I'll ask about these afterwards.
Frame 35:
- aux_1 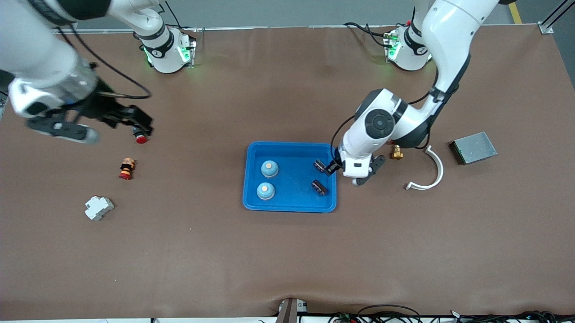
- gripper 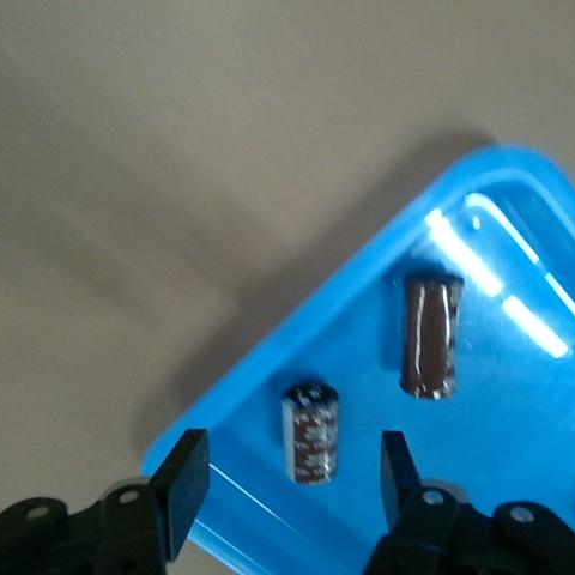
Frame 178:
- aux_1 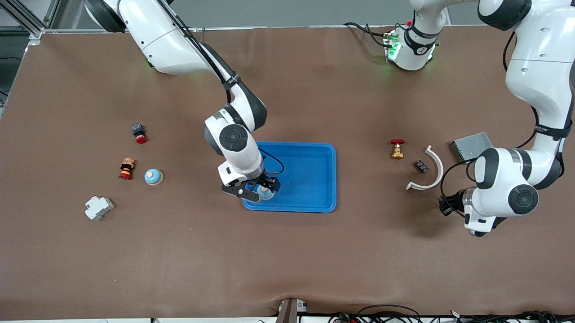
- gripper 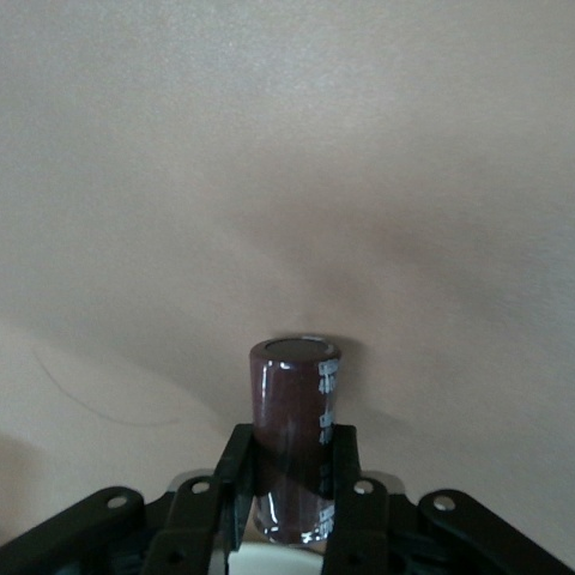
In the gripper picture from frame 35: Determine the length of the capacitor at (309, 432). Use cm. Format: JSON {"result_cm": 5.3}
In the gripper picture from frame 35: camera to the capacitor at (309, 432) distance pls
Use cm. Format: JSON {"result_cm": 23.4}
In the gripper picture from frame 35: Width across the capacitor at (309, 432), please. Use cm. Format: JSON {"result_cm": 2.9}
